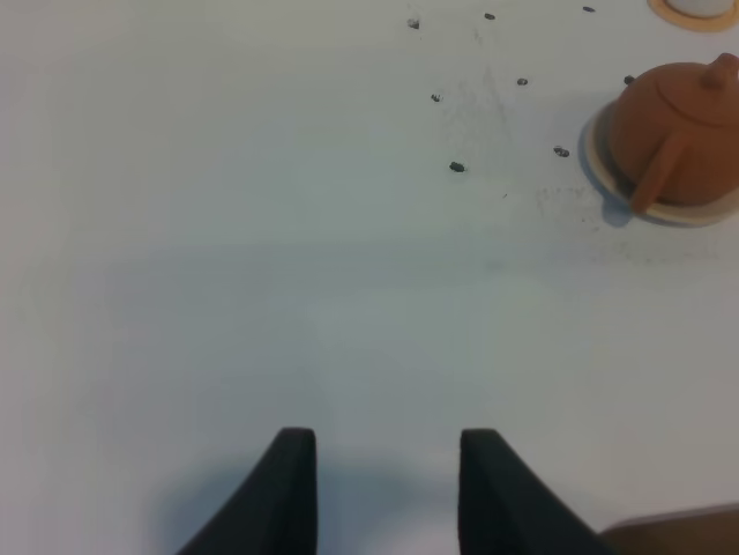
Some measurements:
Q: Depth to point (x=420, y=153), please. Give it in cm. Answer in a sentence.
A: Relative to the camera, point (x=420, y=153) sits at a depth of 41.7 cm.
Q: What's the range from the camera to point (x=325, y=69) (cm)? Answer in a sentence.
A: The camera sees point (x=325, y=69) at a depth of 45.5 cm.
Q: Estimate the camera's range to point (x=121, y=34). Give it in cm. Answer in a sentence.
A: Point (x=121, y=34) lies at roughly 46.8 cm from the camera.
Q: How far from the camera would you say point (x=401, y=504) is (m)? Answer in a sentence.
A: From where the picture was taken, point (x=401, y=504) is about 0.299 m away.
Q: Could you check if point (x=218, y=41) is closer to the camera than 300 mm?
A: nope
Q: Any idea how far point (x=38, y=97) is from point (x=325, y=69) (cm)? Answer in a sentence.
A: Measured in 3D, the distance from point (x=38, y=97) to point (x=325, y=69) is 17.5 cm.
